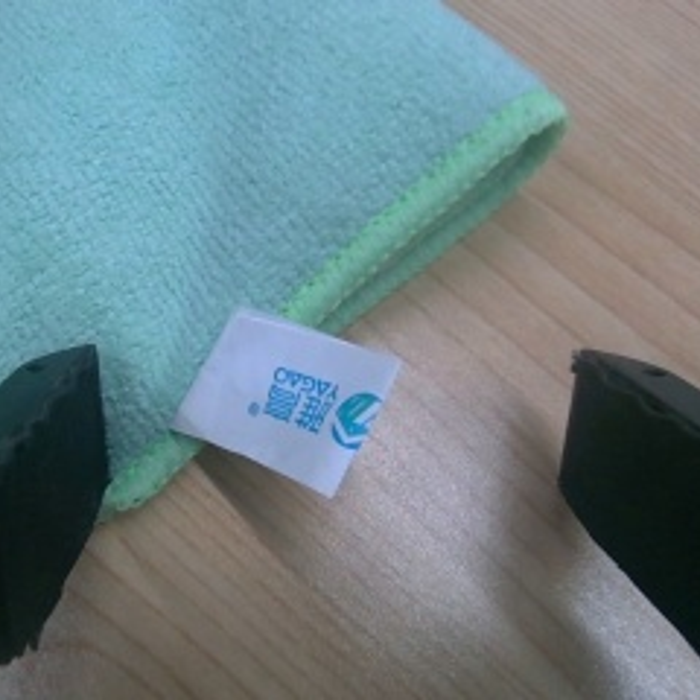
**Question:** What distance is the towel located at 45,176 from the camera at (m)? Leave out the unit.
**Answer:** 0.11

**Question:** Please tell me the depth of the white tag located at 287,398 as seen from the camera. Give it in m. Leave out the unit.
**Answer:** 0.09

